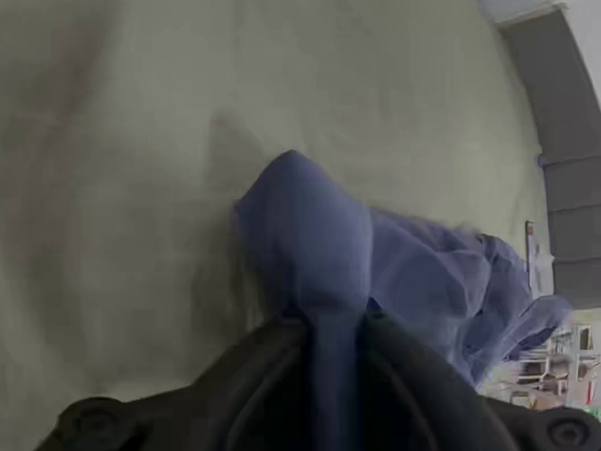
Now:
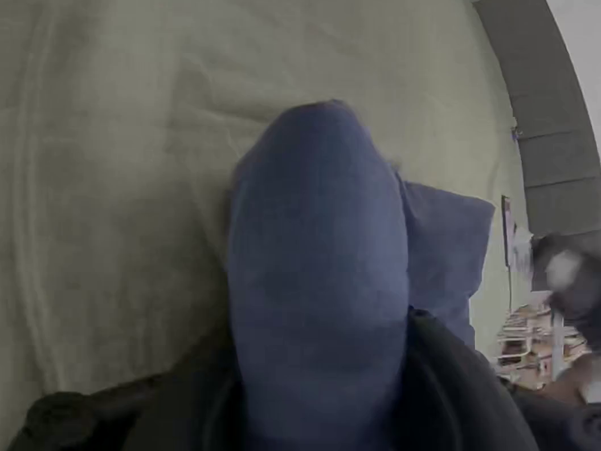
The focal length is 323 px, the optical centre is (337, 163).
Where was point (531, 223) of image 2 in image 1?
[553, 247]
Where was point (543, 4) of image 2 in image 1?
[566, 31]
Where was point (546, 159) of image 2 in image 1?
[568, 184]
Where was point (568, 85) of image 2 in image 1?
[591, 112]
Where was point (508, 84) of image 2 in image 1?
[533, 111]
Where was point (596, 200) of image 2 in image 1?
out of view
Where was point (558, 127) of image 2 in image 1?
[580, 153]
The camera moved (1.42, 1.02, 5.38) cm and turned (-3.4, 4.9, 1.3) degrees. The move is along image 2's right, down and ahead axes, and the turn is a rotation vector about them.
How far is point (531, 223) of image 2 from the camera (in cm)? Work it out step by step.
Match in image 1: (553, 247)
Lens distortion: too large to triangulate
Estimated depth: about 86.9 cm
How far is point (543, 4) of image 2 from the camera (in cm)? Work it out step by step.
Match in image 1: (566, 31)
Lens distortion: too large to triangulate
Estimated depth: about 97.6 cm
